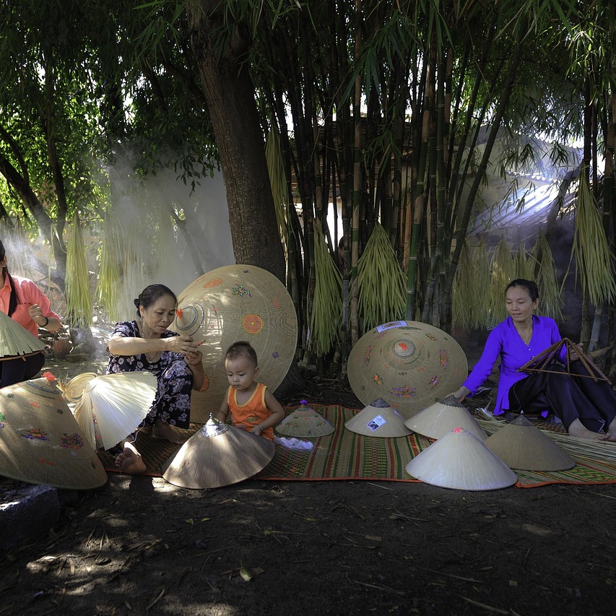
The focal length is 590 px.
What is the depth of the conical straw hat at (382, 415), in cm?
293.4
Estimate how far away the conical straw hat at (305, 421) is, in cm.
292.6
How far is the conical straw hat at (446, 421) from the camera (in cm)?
272.7
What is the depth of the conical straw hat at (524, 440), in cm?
241.0
